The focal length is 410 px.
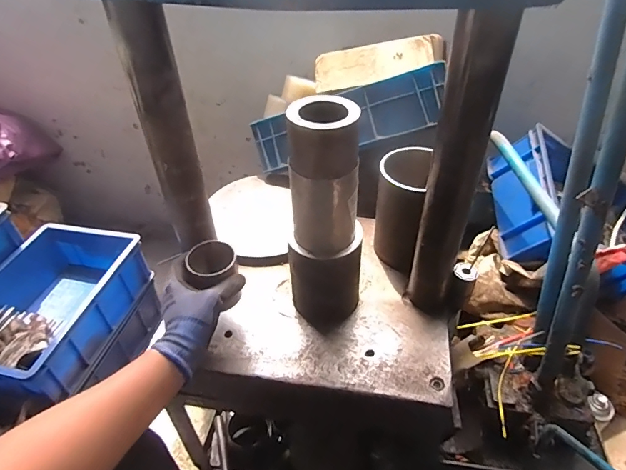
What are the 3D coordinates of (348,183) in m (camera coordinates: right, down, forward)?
(0.046, -0.067, 0.519)

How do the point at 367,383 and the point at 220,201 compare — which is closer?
the point at 367,383

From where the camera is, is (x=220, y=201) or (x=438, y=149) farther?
(x=220, y=201)

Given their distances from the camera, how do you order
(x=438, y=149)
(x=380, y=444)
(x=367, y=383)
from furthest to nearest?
(x=380, y=444)
(x=367, y=383)
(x=438, y=149)

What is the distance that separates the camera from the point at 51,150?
4.245 ft

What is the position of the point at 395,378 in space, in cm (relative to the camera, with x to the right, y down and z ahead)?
(11.9, 20.5, 60.1)

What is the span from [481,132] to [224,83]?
0.83 meters

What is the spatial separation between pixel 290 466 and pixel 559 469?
50.5 cm

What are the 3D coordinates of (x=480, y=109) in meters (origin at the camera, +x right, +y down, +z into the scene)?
(0.193, -0.144, 0.457)

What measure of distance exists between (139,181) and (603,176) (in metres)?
1.33

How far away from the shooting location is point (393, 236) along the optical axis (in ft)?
2.29

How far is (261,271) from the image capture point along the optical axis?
2.439ft

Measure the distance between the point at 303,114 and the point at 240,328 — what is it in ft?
1.17

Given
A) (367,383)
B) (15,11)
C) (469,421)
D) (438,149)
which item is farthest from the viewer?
(15,11)

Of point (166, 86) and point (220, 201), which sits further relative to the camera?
point (220, 201)

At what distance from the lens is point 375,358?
0.62m

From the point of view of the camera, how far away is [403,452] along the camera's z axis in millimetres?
801

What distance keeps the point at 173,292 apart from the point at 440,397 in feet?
1.28

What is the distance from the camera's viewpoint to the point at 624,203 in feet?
3.24

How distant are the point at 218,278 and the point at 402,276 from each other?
0.33m

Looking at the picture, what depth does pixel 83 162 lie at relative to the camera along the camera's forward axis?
135.9 cm

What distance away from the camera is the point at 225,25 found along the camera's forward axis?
101.8 cm

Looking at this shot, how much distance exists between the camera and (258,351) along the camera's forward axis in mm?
639
